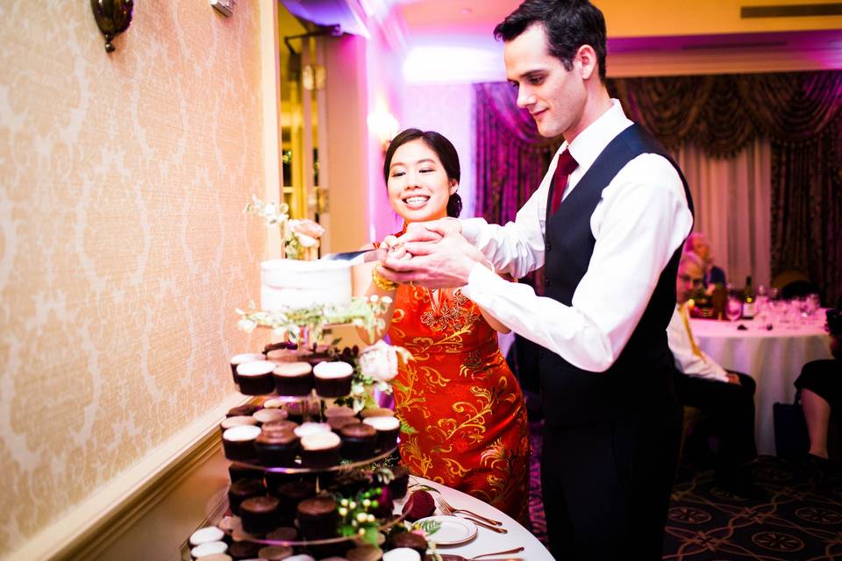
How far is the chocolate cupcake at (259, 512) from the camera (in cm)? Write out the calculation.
Endpoints: (239, 515), (279, 515)
Physical size ≈ 7.0 cm
Apparent size = 279 − 239 = 40 px
Focal length ≈ 640 px
Distance from the camera = focal length × physical size / apparent size = 640 × 7.0 / 40 = 112.0 cm
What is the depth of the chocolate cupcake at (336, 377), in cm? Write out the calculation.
Endpoints: (313, 378), (353, 378)
Physical size ≈ 7.1 cm
Apparent size = 353 − 313 = 40 px
Distance from the camera = focal length × physical size / apparent size = 640 × 7.1 / 40 = 113.6 cm
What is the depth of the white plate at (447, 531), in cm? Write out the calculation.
Endpoints: (422, 532), (477, 528)
Physical size ≈ 12.2 cm
Apparent size = √((477 − 422)² + (532 − 528)²) = 55 px
Distance from the camera = focal length × physical size / apparent size = 640 × 12.2 / 55 = 142.0 cm
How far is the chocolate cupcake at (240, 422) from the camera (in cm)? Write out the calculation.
Endpoints: (220, 426), (254, 419)
Physical size ≈ 6.6 cm
Apparent size = √((254 − 220)² + (426 − 419)²) = 35 px
Distance from the camera = focal length × physical size / apparent size = 640 × 6.6 / 35 = 120.7 cm
